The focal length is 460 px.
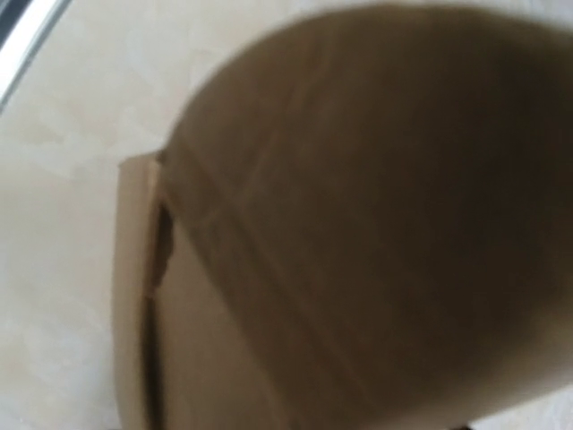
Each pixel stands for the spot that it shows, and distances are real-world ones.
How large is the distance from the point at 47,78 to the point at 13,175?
0.03 meters

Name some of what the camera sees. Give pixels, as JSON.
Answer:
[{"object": "box", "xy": [358, 224]}]

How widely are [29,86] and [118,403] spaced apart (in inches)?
4.62

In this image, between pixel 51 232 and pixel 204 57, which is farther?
pixel 204 57

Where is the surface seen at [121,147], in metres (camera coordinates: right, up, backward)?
(-0.056, 0.024, -0.154)

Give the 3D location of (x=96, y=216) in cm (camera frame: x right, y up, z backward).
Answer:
(-6.4, 0.0, -15.1)

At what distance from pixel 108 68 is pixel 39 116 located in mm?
29

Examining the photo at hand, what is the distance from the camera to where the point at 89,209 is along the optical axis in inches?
5.91

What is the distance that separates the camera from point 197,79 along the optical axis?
0.16 metres

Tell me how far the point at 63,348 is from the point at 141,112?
8.8 centimetres

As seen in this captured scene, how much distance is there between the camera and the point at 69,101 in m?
0.14

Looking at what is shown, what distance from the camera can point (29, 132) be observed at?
0.14 metres

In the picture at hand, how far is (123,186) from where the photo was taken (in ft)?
0.51

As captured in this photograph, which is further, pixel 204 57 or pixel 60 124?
pixel 204 57

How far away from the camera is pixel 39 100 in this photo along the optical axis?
0.458 ft

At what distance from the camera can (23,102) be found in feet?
0.45

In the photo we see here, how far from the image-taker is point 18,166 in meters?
0.14
